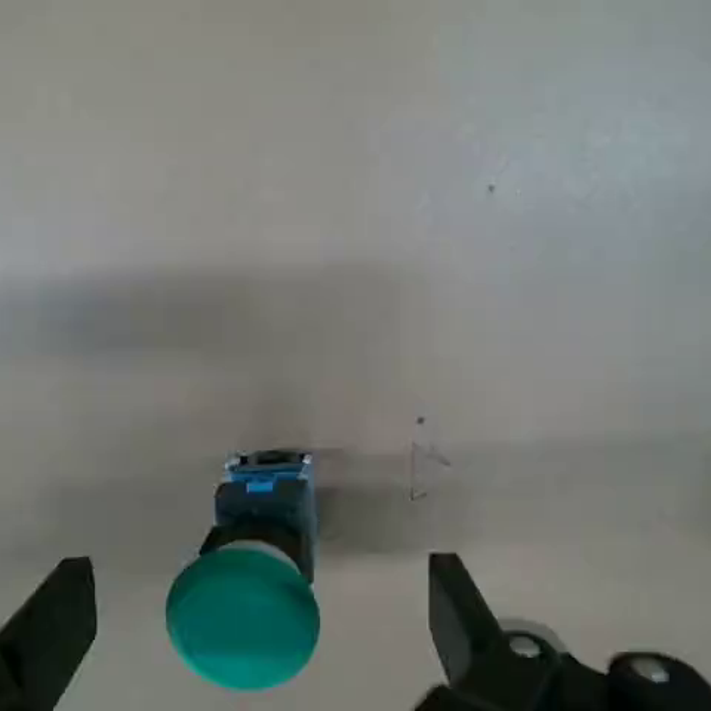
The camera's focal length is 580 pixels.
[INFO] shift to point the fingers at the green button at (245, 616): left: 0.2 inches, down: 0.3 inches
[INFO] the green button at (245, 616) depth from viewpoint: 5.5 inches
